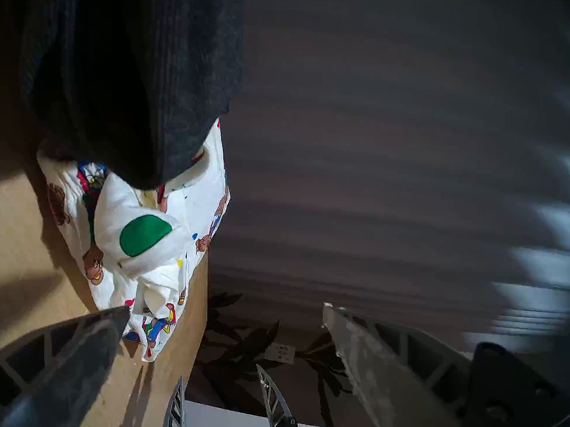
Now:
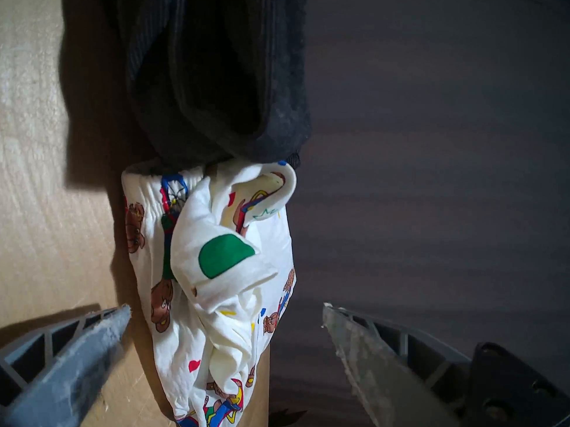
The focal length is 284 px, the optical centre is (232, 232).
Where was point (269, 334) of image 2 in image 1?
[202, 252]
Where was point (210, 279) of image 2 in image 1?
[131, 257]
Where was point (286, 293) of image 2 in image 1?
[217, 216]
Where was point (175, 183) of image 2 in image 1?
[91, 166]
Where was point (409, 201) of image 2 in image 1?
[353, 110]
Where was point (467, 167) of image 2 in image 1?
[415, 83]
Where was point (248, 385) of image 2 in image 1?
[180, 304]
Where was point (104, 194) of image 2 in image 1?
[23, 175]
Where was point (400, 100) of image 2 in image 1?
[361, 2]
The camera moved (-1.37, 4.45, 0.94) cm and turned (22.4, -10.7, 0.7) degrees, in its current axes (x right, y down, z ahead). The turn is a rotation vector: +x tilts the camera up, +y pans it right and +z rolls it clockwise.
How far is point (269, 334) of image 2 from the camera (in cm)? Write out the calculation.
Match in image 1: (202, 252)
Lens distortion: small
Without the rotation = (202, 252) rotated by (-22.4, 10.7, -0.7) degrees = (257, 373)
Disparity in y = 373 - 334 = 39 px
Pixels from centre = 373 - 232 = 141 px
Depth = (focal length · move down - pixels from centre · move ahead) / disparity = (284 · 4.45 - 141 · 0.94) / 39 = (1263.8 - 132.54) / 39 = 1131.26 / 39 = 29.0 cm
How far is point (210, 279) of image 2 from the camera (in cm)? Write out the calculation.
Match in image 1: (131, 257)
Lens distortion: small
Without the rotation = (131, 257) rotated by (-22.4, 10.7, -0.7) degrees = (181, 376)
Disparity in y = 376 - 279 = 97 px
Pixels from centre = 376 - 232 = 144 px
Depth = (focal length · move down - pixels from centre · move ahead) / disparity = (284 · 4.45 - 144 · 0.94) / 97 = (1263.8 - 135.36) / 97 = 1128.44 / 97 = 11.6 cm
